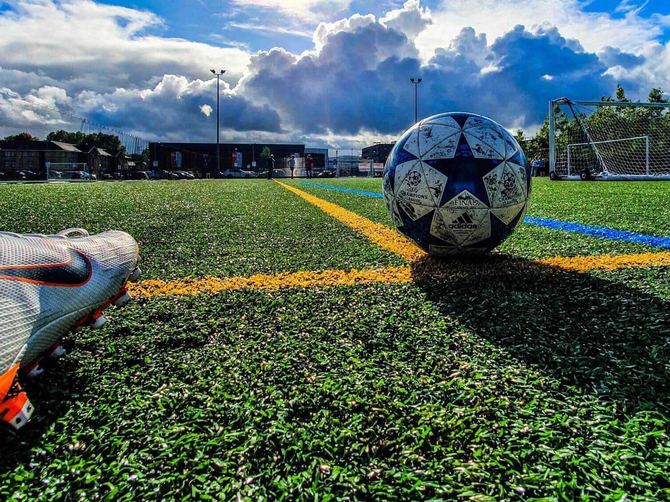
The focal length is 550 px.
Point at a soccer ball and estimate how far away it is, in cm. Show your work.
Pixel: (457, 184)
Edge pixels: (383, 186), (529, 181)
Size in the image = sqrt((529 - 383)**2 + (186 - 181)**2) = 146 px
Real size ~ 22.0 cm
Distance = focal length * real size / size in the image = 550 * 22.0 / 146 = 82.9 cm
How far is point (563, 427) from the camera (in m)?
0.45
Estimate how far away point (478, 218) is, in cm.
81.1
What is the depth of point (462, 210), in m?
0.81
